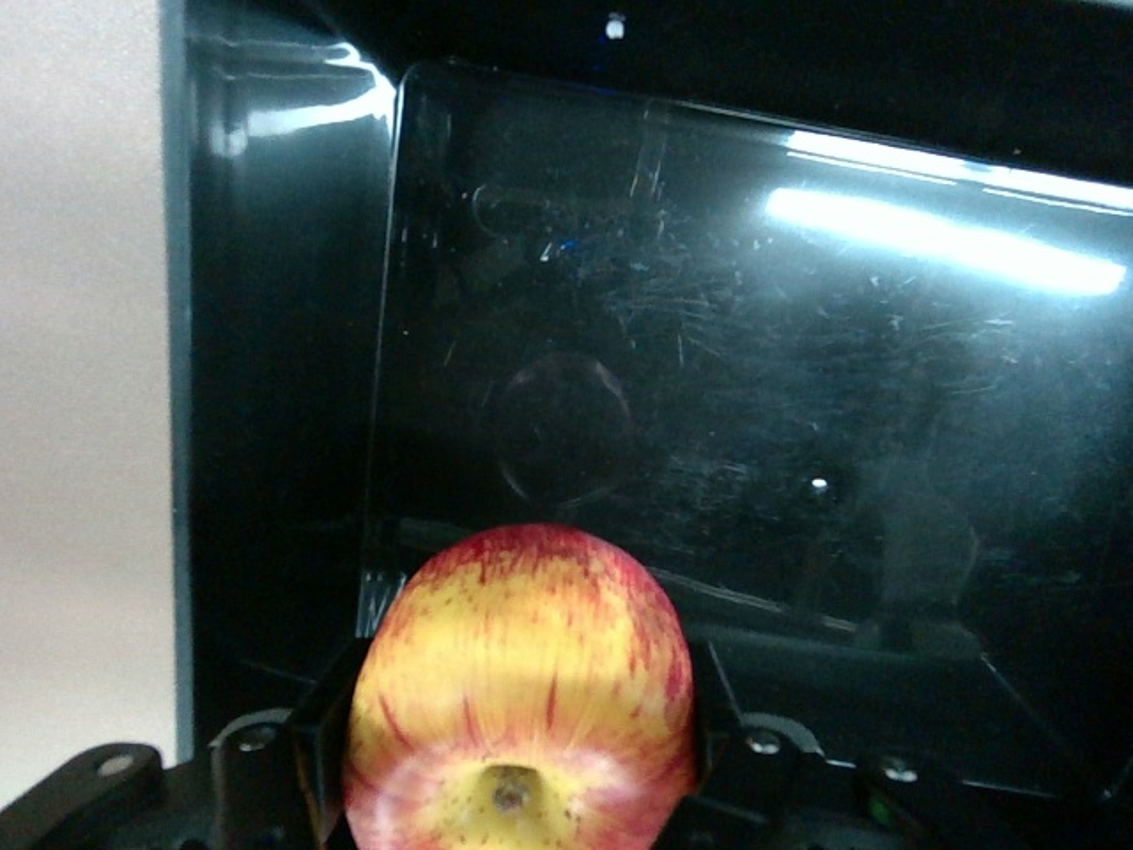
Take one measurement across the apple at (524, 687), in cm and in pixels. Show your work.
Physical size ≈ 6.1 cm
Edges: (356, 687), (691, 687)
Apparent size = 691 - 356 = 335 px
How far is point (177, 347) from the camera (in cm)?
11.8
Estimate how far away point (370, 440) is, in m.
0.227
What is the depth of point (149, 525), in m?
0.240
